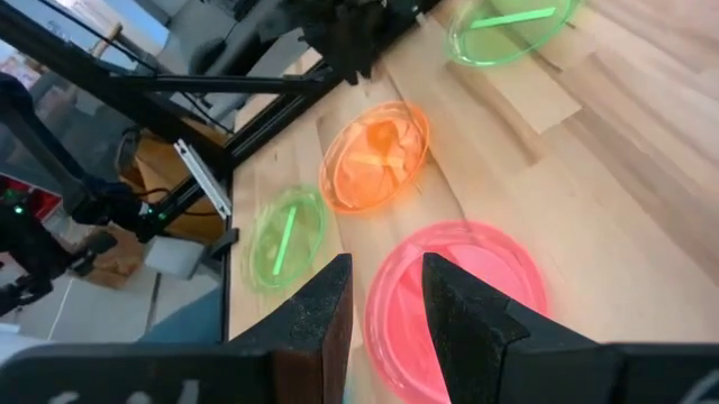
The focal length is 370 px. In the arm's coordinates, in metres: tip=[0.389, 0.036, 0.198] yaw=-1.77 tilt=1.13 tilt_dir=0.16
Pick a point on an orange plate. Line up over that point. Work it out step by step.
Orange plate: pixel (375, 155)
Spot straight below the gripper: (555, 384)
Gap right in the image ≈ -0.125 m
Gap up in the image ≈ 0.274 m
Image right, in the arm's axes = (cos(yaw), sin(yaw)) = (cos(-1.77), sin(-1.77)) = (-0.198, -0.980)
Image up, in the arm's axes = (-sin(yaw), cos(yaw)) = (0.980, -0.198)
Move = gap right × image right + gap up × image up = -0.125 × (-0.198, -0.980) + 0.274 × (0.980, -0.198) = (0.293, 0.068) m
Goal = tip + move = (0.389, 0.036) + (0.293, 0.068) = (0.682, 0.104) m
Length of the move = √(0.293² + 0.068²) = 0.301 m
Lined up already (within 0.02 m)? 0.301 ≥ 0.02, so no
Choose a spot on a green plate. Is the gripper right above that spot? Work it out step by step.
Green plate: pixel (500, 28)
Spot straight below the gripper: (555, 384)
Gap right in the image ≈ 0.059 m, ignoring height (the point only appears left of the landing spot because of the viewpoint)
Gap up in the image ≈ 0.376 m
Image right, in the arm's axes = (cos(yaw), sin(yaw)) = (cos(-1.77), sin(-1.77)) = (-0.198, -0.980)
Image up, in the arm's axes = (-sin(yaw), cos(yaw)) = (0.980, -0.198)
Move = gap right × image right + gap up × image up = 0.059 × (-0.198, -0.980) + 0.376 × (0.980, -0.198) = (0.357, -0.132) m
Goal = tip + move = (0.389, 0.036) + (0.357, -0.132) = (0.746, -0.096) m
Length of the move = √(0.357² + (-0.132)²) = 0.381 m
Lined up (within 0.02 m)? 0.381 ≥ 0.02, so no
